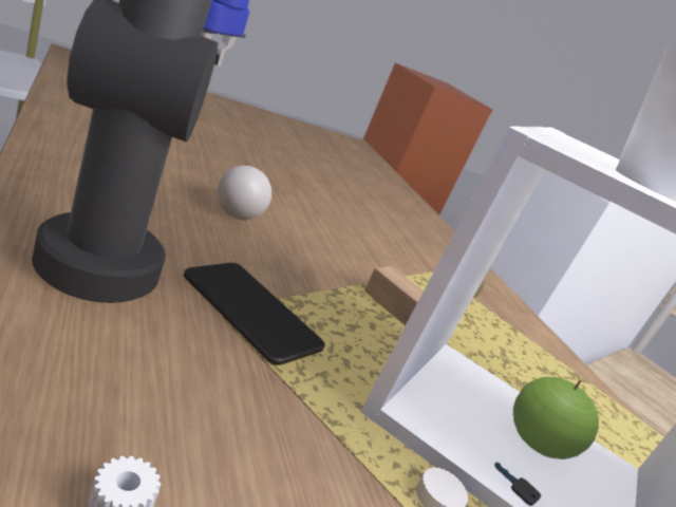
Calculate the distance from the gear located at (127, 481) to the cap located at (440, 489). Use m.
0.23 m
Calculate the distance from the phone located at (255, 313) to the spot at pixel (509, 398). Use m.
0.28 m
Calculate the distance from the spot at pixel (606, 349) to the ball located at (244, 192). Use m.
1.51 m
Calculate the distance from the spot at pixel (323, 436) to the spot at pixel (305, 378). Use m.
0.07 m
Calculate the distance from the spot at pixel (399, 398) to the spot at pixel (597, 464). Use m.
0.21 m
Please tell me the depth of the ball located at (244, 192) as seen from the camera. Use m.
0.73 m
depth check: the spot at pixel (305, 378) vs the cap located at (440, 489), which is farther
the spot at pixel (305, 378)
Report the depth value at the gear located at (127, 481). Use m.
0.35 m
